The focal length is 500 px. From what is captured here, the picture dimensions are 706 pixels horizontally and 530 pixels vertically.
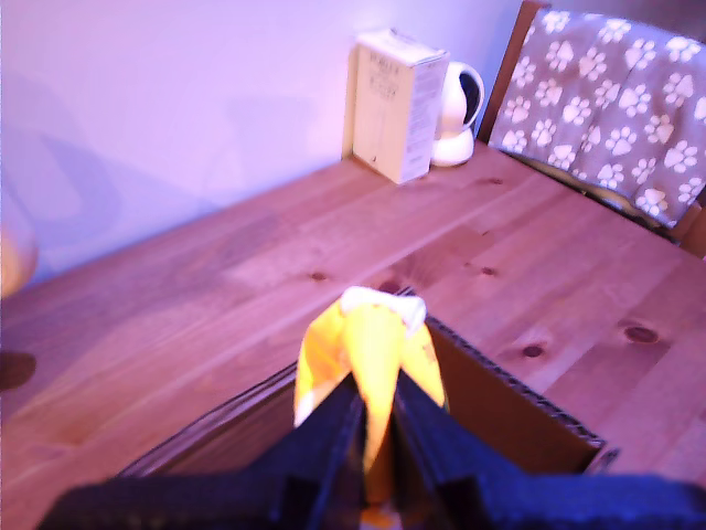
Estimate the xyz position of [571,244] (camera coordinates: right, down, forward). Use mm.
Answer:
(232, -27, 538)

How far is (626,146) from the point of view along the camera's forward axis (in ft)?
1.892

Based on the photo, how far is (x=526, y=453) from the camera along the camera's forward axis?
0.694 feet

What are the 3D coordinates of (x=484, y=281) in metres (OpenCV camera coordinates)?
(0.127, 0.012, 0.492)

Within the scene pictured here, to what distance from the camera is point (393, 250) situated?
51.8 centimetres

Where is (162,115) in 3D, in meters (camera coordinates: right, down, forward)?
(-0.175, -0.139, 0.451)

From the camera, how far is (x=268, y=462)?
0.082 m

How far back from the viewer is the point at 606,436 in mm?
379

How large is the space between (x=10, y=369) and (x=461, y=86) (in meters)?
0.517

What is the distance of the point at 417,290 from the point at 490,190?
0.201 meters

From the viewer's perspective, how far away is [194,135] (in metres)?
0.484

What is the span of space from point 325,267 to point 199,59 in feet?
0.722

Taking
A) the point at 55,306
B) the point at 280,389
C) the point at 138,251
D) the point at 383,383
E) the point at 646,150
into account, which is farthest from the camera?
the point at 646,150

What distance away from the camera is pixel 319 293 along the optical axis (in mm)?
470

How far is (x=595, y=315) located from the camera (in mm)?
466

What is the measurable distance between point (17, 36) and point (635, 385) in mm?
539

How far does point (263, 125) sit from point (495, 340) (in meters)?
0.321

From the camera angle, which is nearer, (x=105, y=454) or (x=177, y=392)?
(x=105, y=454)

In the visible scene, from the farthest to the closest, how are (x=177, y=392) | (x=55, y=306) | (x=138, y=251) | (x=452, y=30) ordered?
(x=452, y=30) → (x=138, y=251) → (x=55, y=306) → (x=177, y=392)

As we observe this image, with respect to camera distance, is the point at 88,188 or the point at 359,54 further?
the point at 359,54

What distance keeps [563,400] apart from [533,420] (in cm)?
22.1

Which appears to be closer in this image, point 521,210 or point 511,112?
point 521,210

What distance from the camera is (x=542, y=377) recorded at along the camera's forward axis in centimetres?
41.5
